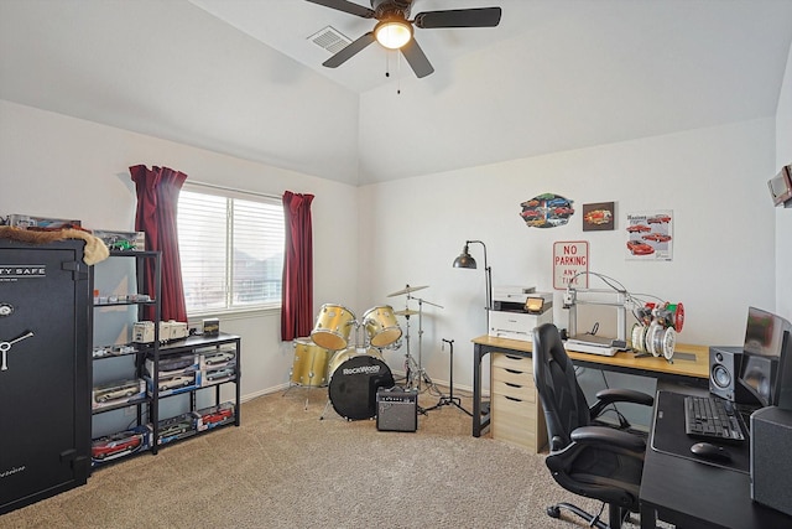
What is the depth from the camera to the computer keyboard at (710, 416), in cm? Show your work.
Edges: (684, 419), (742, 426)
Actual size parallel to the image plane ≈ 22.9 cm
Size in the image = √((742 - 684)² + (426 - 419)²) = 58 px
Focal length ≈ 400 px
Distance from the camera = focal length × actual size / size in the image = 400 × 22.9 / 58 = 157.9 cm
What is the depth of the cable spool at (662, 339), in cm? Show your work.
Edges: (662, 325), (653, 356)
Actual size parallel to the image plane ≈ 20.5 cm
Size in the image = √((662 - 653)² + (356 - 325)²) = 32 px
Distance from the camera = focal length × actual size / size in the image = 400 × 20.5 / 32 = 256.2 cm
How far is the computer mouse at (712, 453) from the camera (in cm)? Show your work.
Edges: (689, 449), (729, 455)
Actual size parallel to the image plane ≈ 12.6 cm
Size in the image = √((729 - 689)² + (455 - 449)²) = 40 px
Distance from the camera = focal length × actual size / size in the image = 400 × 12.6 / 40 = 126.0 cm
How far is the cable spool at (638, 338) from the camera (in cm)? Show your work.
Edges: (639, 323), (638, 353)
Actual size parallel to the image plane ≈ 19.0 cm
Size in the image = √((639 - 638)² + (353 - 323)²) = 30 px
Distance from the camera = focal length × actual size / size in the image = 400 × 19.0 / 30 = 253.3 cm
